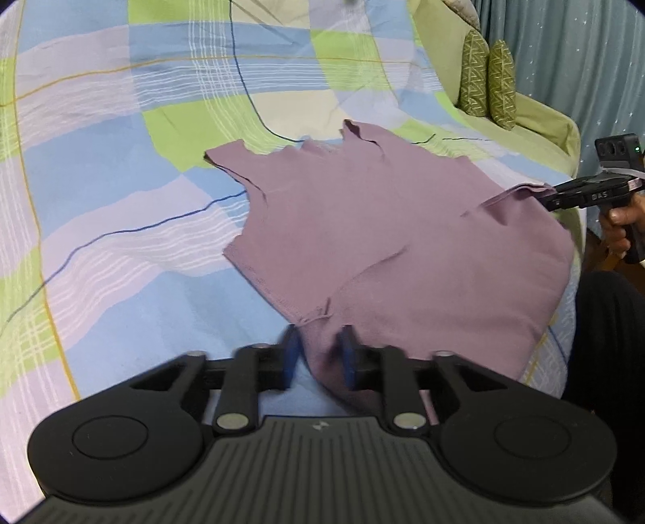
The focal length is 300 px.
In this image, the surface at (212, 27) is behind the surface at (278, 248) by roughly 4.8 in.
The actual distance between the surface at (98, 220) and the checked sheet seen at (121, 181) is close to 3.0 in.
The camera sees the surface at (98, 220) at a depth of 8.6 in.
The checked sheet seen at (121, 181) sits 10.7 in from the camera.
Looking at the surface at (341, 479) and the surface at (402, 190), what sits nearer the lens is the surface at (341, 479).
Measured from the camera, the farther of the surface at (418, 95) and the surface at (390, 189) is the surface at (418, 95).
